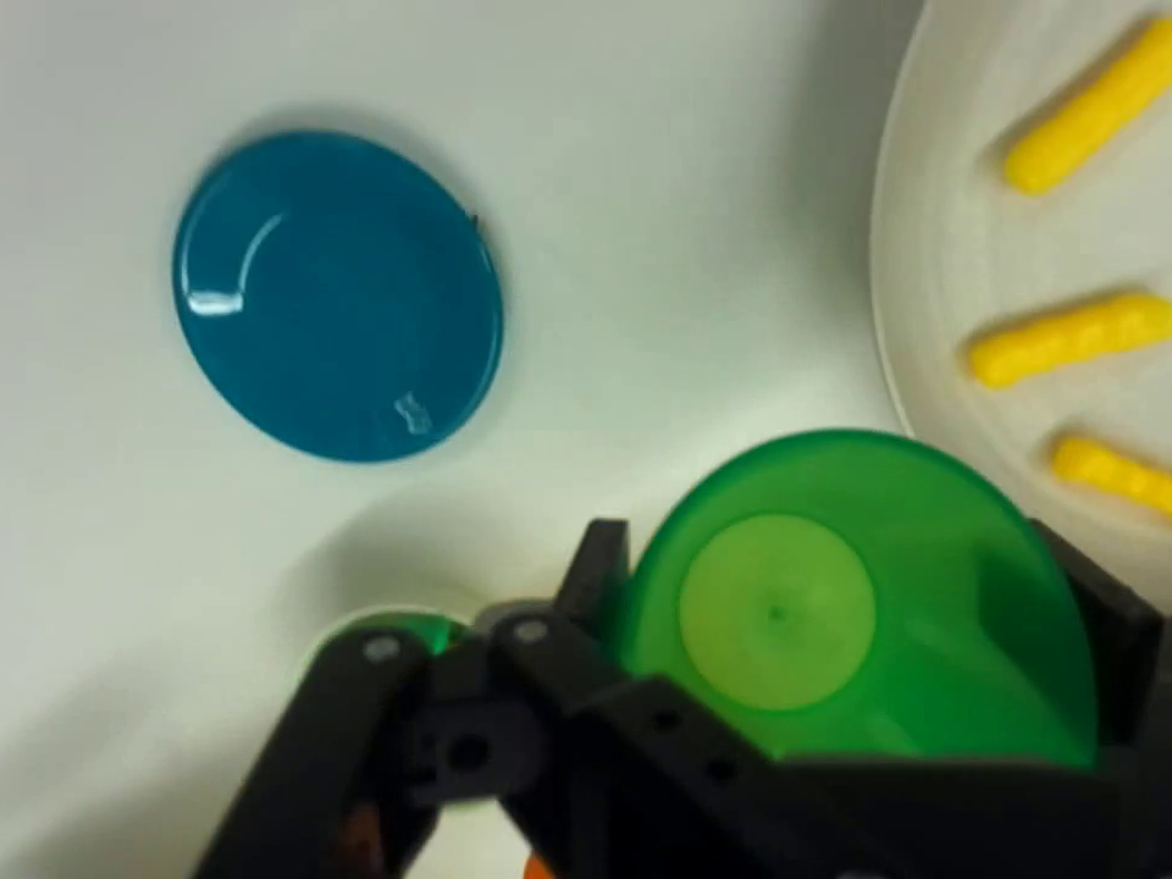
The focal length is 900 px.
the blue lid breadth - 10 centimetres
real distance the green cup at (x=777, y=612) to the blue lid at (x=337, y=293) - 17 centimetres
